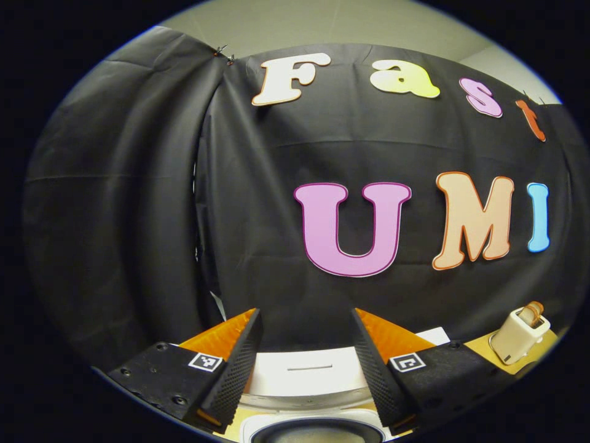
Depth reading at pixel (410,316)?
About 0.443 m

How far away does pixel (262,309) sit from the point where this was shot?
About 0.512 m

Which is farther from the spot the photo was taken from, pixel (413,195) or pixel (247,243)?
Pixel (247,243)

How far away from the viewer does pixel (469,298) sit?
About 0.384 m

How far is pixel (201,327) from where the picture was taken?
About 0.458 m

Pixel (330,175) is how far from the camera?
About 0.496 m

